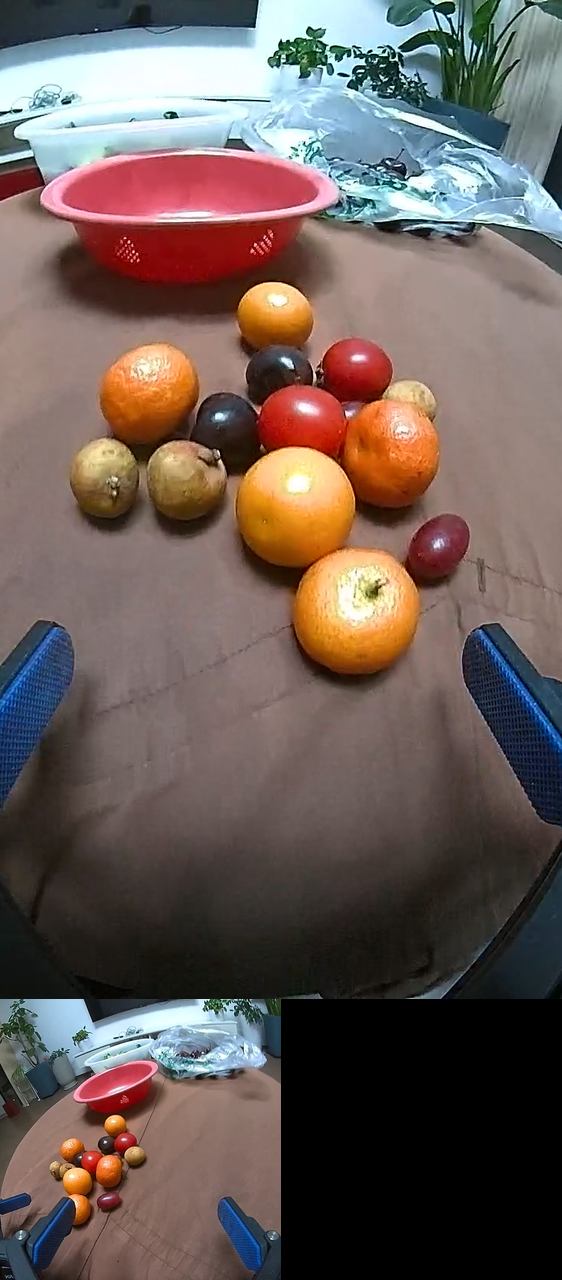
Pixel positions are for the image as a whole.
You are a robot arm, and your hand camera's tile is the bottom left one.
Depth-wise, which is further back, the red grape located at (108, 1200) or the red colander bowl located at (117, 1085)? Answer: The red colander bowl.
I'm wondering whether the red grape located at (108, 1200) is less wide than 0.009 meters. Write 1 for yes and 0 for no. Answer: 0
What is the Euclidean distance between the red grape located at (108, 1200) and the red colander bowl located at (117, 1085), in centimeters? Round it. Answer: Approximately 34 centimeters.
